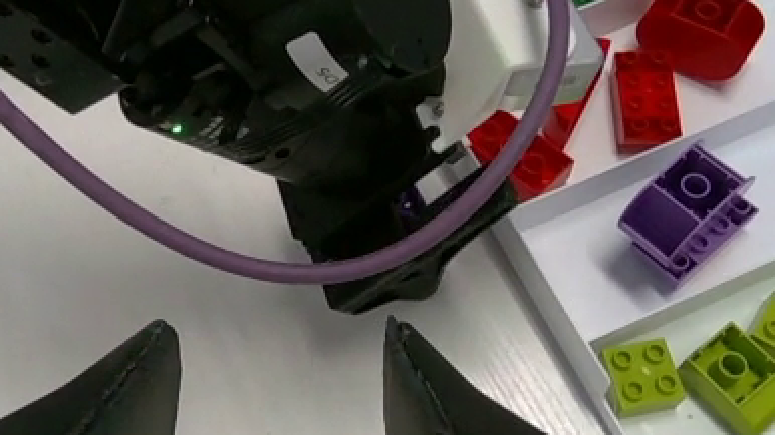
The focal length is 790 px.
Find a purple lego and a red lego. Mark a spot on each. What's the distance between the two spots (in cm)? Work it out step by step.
Purple lego: pixel (685, 215), depth ≈ 37.4 cm
Red lego: pixel (703, 29), depth ≈ 44.0 cm
Offset across the image ≈ 11.6 cm
Depth offset = 44.0 - 37.4 = 6.6 cm
Straight-line distance = √(offset across the image² + depth offset²) = √(11.6² + 6.6²) = 13.3 cm
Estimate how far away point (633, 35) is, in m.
0.494
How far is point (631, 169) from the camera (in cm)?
43.3
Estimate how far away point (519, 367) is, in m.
0.414
